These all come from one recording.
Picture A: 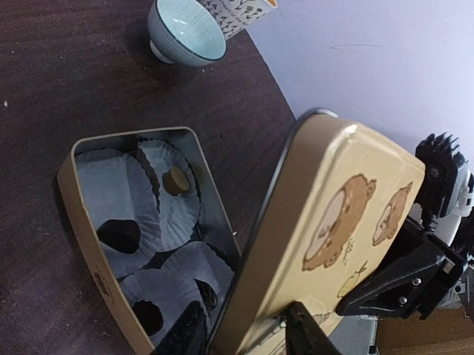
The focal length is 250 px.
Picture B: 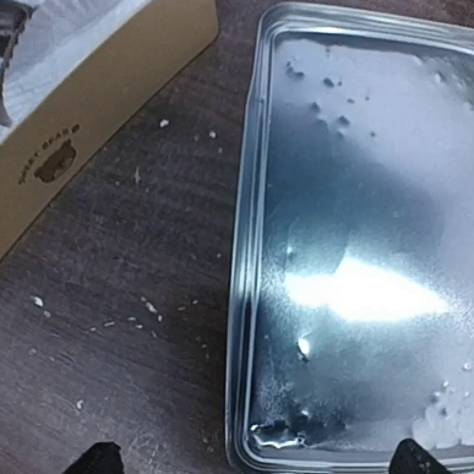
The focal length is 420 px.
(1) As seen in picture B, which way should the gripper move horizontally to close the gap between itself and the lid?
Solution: Right
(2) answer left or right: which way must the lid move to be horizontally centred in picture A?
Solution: Left
